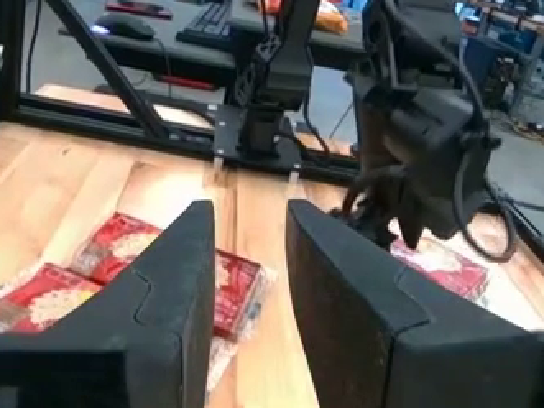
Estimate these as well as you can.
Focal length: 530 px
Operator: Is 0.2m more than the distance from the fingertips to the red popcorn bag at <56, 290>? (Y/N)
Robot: N
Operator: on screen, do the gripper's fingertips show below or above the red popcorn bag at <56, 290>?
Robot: above
